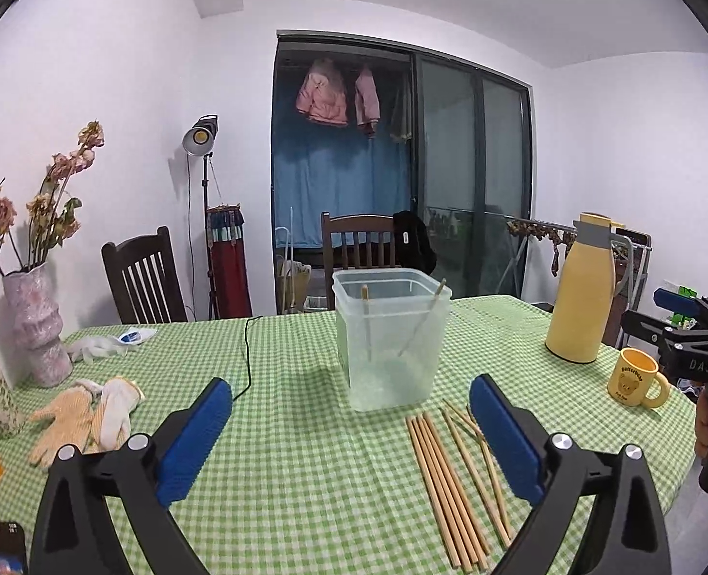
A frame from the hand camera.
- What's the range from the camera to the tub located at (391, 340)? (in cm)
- 37.9 cm
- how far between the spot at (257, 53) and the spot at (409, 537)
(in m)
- 2.419 m
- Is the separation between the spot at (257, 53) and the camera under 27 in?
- No
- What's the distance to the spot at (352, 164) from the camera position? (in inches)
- 122.7 in
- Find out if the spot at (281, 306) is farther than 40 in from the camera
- Yes
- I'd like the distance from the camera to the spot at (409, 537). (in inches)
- 8.3 in
